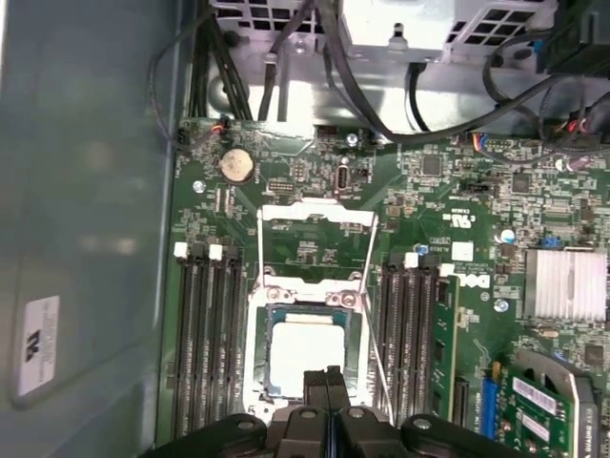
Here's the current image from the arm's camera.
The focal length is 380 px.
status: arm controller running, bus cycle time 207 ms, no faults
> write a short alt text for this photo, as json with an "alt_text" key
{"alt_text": "top-down view inside an open computer case, with a gripper over the processor socket on a green circuit board"}
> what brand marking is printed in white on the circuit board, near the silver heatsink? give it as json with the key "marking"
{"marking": "dell"}
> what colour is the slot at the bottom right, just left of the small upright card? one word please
blue
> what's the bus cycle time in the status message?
207 ms
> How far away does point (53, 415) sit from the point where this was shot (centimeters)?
Roughly 13.6 cm from the viewpoint.
